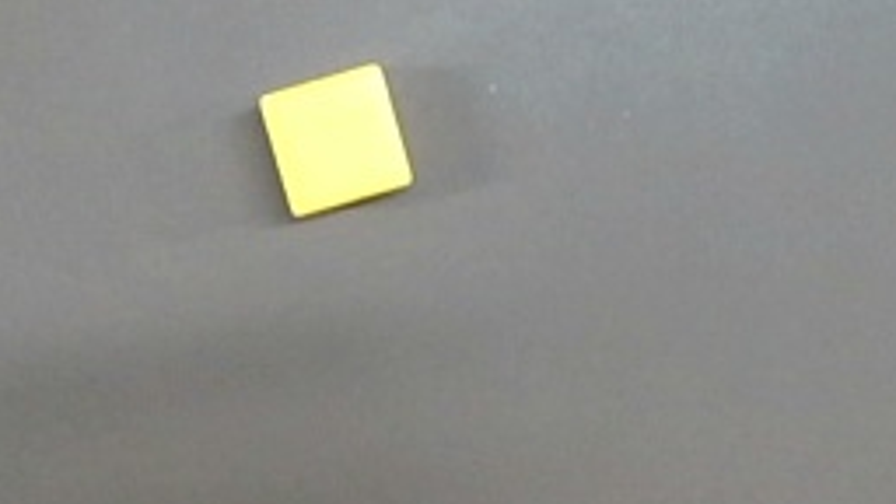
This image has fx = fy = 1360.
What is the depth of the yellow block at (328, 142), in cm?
56.1
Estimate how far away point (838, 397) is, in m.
0.602
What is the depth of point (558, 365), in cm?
60.1
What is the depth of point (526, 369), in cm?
60.2
